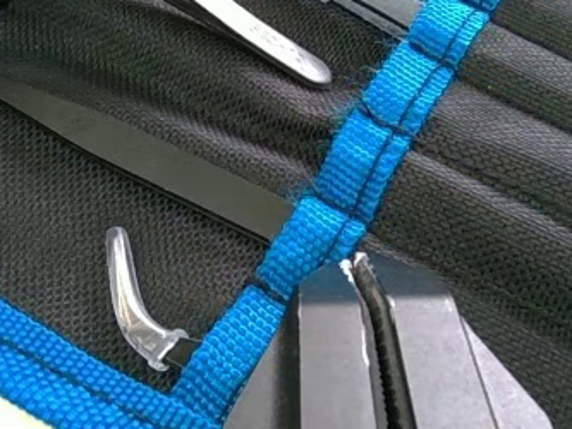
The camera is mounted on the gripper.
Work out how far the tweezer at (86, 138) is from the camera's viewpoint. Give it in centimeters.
Close to 11.8 centimeters.
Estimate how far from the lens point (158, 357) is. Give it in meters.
Roughly 0.100 meters from the viewpoint.
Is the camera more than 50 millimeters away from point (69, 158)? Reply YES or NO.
YES
